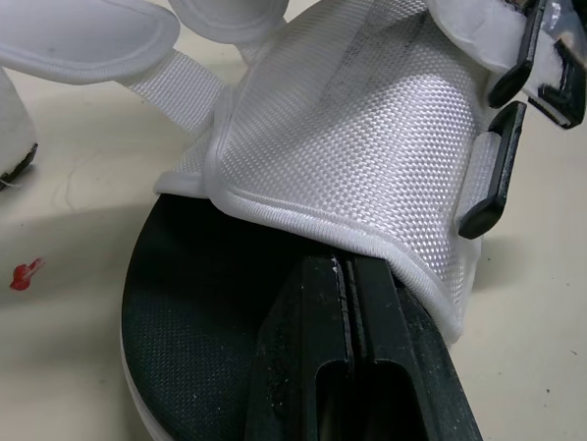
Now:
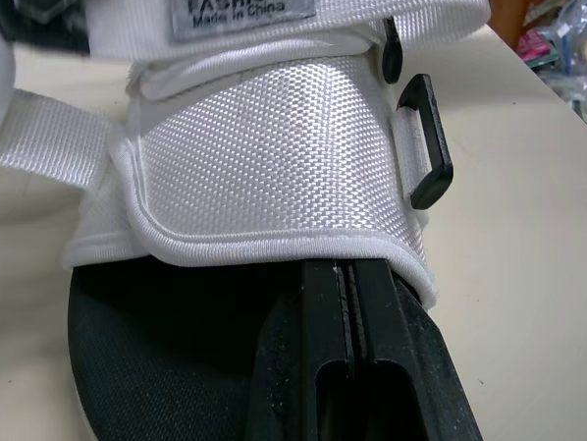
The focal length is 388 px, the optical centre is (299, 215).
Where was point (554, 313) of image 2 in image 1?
out of view
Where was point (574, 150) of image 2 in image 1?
out of view
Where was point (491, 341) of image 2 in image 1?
out of view
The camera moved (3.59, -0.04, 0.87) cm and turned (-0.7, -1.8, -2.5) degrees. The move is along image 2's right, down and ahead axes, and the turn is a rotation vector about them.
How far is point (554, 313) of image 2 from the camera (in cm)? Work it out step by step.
In image 1: out of view, so can't triangulate
Depth by eye ≈ 10.6 cm
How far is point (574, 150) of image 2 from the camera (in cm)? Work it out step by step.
In image 1: out of view, so can't triangulate
Depth by eye ≈ 15.3 cm
